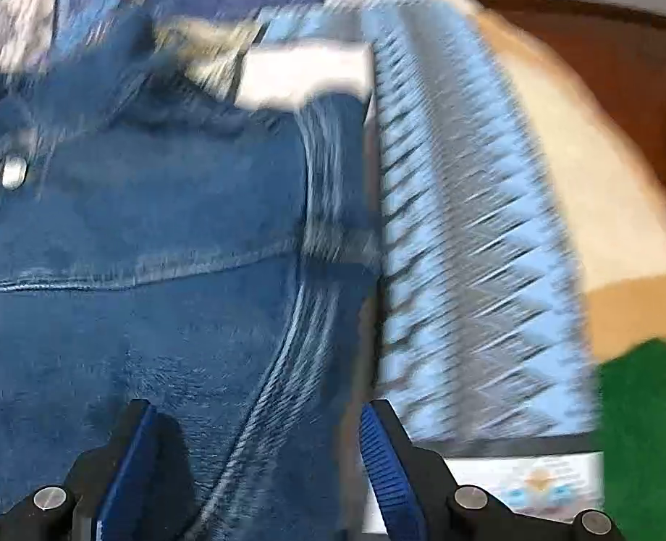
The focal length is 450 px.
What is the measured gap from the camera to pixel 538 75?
0.256 metres

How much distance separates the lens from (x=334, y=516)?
0.423ft

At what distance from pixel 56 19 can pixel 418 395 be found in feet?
2.144

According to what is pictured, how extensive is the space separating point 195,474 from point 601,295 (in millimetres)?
165

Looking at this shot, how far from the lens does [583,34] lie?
126.1 cm

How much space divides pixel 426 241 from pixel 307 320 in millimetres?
64

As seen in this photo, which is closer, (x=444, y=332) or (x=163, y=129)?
(x=444, y=332)

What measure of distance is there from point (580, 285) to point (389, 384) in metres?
0.088

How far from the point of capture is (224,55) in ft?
1.016

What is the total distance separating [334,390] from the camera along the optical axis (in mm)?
152

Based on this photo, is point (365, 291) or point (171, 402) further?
point (365, 291)

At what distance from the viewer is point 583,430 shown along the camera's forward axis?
13.2 cm

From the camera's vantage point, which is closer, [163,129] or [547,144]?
[547,144]

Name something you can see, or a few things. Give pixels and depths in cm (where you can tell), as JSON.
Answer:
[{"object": "blue patterned cover", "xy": [473, 229], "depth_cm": 18.7}, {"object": "blue denim jacket", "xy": [96, 330]}]

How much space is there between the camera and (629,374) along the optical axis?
14.0 centimetres

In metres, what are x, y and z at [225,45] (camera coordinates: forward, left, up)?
(0.329, 0.081, 0.187)

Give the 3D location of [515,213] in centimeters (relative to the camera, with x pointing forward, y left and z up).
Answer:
(18.6, -8.1, 2.6)

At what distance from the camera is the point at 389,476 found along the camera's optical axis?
9.2 cm
